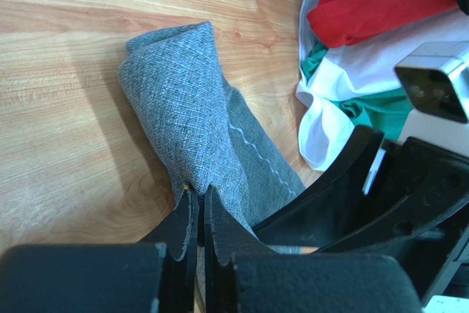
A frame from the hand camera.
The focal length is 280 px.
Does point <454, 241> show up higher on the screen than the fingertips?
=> No
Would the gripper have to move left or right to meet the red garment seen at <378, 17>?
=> Right
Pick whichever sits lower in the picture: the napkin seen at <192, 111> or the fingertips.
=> The fingertips
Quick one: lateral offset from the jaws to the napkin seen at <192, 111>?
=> Left 0.5 centimeters
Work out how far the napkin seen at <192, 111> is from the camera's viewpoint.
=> 14.2 centimeters
